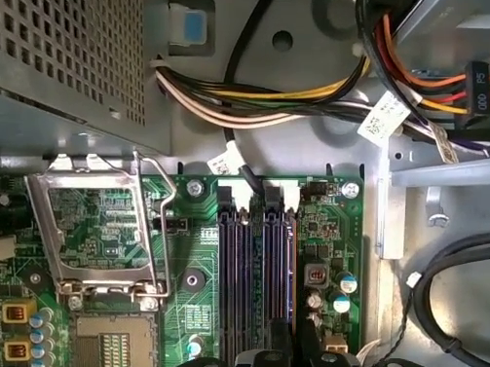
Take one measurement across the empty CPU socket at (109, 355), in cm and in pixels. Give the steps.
Real span ≈ 3.9 cm
Edges: (73, 355), (154, 355)
Apparent span = 154 − 73 = 81 px
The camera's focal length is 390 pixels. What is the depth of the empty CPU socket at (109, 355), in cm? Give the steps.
Depth = focal length × real span / apparent span = 390 × 3.9 / 81 = 18.8 cm
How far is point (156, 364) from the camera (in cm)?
18.5
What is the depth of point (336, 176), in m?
0.18
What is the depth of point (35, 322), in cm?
17.5
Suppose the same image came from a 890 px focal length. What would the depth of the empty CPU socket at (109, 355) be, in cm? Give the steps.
Depth = focal length × real span / apparent span = 890 × 3.9 / 81 = 42.9 cm
